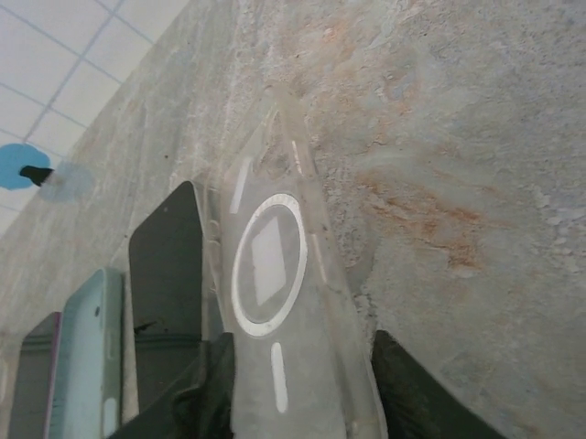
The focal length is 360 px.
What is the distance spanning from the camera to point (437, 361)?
0.348 ft

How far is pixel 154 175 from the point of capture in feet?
0.852

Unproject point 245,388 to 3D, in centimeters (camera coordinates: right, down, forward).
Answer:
(-2.1, 6.9, 14.6)

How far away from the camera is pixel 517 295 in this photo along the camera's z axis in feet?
0.323

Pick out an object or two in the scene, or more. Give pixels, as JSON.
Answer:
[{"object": "clear case", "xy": [275, 274]}]

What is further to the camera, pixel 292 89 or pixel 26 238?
pixel 26 238

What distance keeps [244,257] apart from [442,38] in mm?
124

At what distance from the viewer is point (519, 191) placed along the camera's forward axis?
0.106m

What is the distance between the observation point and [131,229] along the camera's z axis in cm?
25.7

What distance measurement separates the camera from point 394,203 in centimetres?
13.1

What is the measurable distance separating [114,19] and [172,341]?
0.322 metres

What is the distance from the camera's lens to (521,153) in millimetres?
109

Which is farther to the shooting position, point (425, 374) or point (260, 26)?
point (260, 26)

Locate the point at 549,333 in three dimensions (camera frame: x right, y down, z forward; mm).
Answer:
(65, 29, 92)

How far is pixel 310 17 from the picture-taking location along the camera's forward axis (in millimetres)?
197

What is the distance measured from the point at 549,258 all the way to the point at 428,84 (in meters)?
0.076

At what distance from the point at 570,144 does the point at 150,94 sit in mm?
307

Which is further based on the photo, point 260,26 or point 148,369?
point 260,26
